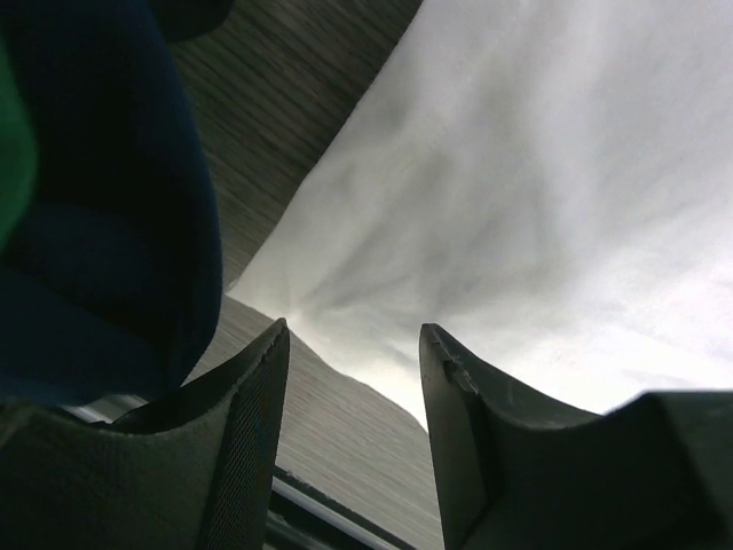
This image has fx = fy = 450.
What side-to-side motion aligns the claw with the white cloth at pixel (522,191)? Tell me briefly.
Answer: Approximately 4.9 cm right.
How far forward, along the gripper's axis, is the white cloth from the tips of the jaws? Tell me briefly.
Answer: 2.1 cm in the pointing direction.
